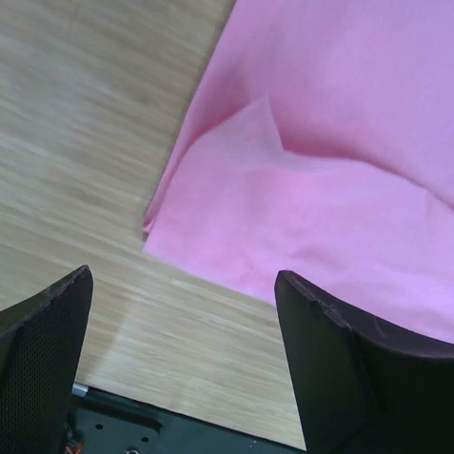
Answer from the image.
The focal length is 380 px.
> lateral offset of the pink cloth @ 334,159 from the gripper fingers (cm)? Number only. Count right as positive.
8.8
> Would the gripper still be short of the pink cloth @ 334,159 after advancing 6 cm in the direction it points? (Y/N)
Y
